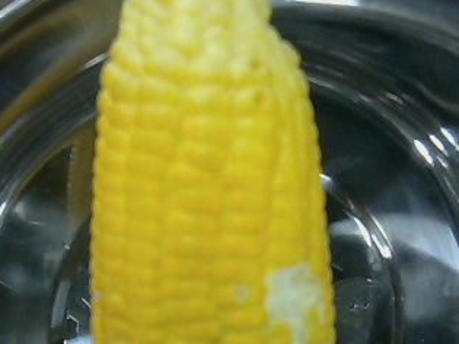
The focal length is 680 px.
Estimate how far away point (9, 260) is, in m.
0.235
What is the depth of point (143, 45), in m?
0.106
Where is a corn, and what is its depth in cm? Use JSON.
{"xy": [214, 292], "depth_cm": 11.0}
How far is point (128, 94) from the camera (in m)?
0.109
